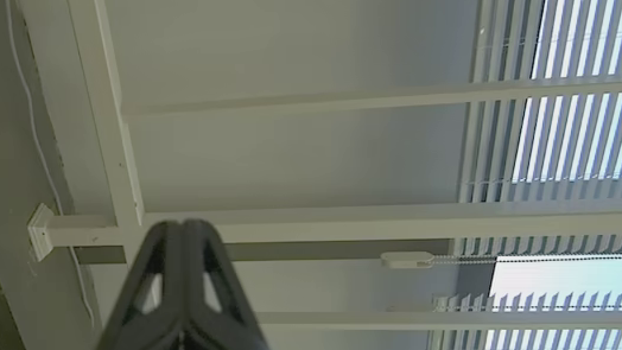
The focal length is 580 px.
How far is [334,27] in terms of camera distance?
1.040 metres

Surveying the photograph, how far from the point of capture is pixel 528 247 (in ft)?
3.649

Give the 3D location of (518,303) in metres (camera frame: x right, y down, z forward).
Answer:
(0.367, 0.235, 1.161)

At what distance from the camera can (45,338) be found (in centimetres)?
92.0

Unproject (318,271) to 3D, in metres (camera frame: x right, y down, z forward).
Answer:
(0.015, 0.197, 1.220)

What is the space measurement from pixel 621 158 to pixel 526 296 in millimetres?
289

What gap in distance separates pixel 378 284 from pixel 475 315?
18.2 cm

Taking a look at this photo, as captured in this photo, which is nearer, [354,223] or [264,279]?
[354,223]

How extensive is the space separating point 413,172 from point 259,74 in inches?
13.60

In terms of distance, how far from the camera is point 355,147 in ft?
3.736

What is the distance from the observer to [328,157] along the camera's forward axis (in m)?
1.144

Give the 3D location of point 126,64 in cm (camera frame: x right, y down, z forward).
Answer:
(-33.2, -20.6, 103.4)

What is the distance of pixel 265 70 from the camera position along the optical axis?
1.067 meters

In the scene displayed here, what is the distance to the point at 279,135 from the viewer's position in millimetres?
1117

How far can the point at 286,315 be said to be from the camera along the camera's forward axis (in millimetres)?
1062

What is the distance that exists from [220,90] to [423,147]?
1.260 feet

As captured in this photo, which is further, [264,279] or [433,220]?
[264,279]

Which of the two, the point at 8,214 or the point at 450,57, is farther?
the point at 450,57

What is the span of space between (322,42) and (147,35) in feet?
1.003

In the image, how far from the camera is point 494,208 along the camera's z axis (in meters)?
0.950

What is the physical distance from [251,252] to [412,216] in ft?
1.164
